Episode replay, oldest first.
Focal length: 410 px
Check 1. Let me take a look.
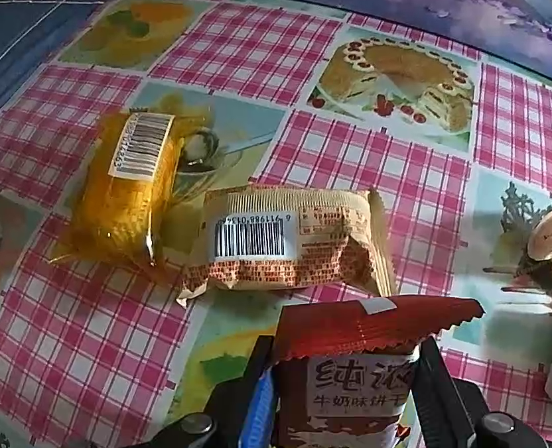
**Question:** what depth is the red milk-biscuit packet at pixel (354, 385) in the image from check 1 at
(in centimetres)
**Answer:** About 10.0 cm.

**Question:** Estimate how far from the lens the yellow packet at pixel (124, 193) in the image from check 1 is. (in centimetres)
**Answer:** I'd estimate 18.8 cm.

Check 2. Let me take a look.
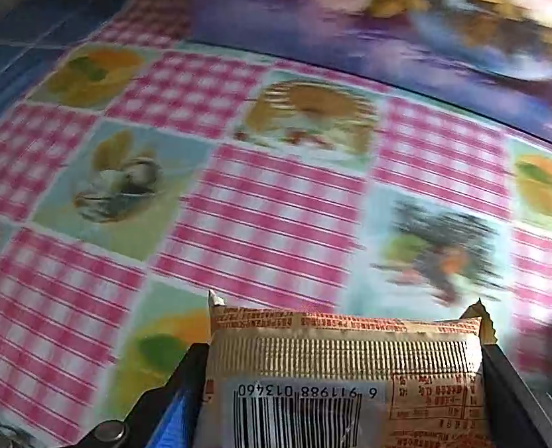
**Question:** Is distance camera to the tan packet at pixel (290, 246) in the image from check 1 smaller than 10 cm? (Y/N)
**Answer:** N.

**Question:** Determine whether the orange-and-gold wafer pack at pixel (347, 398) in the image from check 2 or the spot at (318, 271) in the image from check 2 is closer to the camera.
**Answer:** The orange-and-gold wafer pack at pixel (347, 398) in the image from check 2 is closest.

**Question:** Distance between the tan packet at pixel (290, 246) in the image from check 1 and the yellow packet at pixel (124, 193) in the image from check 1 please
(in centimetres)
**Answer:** I'd say 8.5 cm.

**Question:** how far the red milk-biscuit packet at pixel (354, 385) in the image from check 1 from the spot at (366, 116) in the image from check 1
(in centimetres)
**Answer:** About 19.8 cm apart.

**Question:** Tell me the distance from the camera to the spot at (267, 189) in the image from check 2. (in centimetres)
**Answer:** I'd estimate 29.6 cm.

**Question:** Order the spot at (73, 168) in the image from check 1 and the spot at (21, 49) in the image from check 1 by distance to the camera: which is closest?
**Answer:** The spot at (73, 168) in the image from check 1 is closer to the camera.

